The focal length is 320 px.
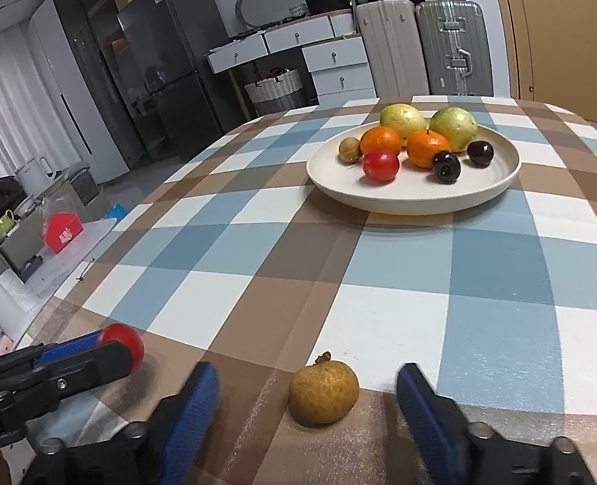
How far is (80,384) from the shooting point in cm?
11.1

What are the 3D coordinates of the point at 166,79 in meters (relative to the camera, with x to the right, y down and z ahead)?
(-0.980, -1.262, 1.984)

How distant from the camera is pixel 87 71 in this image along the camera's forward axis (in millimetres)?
2175

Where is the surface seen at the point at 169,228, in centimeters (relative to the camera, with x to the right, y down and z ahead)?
(-14.7, -1.9, 33.9)

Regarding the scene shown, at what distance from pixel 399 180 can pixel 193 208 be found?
0.233m

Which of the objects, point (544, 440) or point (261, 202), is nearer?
point (544, 440)

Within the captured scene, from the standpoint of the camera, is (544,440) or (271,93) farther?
(271,93)

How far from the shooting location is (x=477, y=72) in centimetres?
126.9

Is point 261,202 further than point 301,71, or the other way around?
point 301,71

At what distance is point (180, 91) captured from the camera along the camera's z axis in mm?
2017

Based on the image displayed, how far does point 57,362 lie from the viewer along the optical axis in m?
0.108

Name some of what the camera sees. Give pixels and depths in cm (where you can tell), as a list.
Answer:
- cream plate [414, 197]
- small brown longan [325, 392]: 11.1 cm

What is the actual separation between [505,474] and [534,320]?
0.371 feet

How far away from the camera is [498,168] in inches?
9.45

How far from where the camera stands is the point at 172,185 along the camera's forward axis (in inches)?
18.81

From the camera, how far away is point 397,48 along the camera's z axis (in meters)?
1.394

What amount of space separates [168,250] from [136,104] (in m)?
2.726

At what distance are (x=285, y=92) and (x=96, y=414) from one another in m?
1.973
